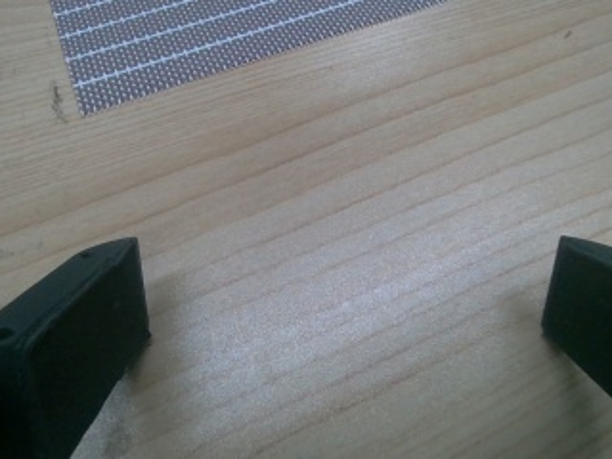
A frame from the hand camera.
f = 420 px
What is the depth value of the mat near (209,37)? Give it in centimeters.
It's about 14.0 centimeters away.
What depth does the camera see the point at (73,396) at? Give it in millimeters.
63 millimeters from the camera.
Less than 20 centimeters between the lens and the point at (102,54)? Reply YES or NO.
YES
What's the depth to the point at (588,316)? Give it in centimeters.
Roughly 7.0 centimeters.
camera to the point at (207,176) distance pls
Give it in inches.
I'd estimate 4.6 inches.
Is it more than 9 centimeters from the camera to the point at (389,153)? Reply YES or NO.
YES
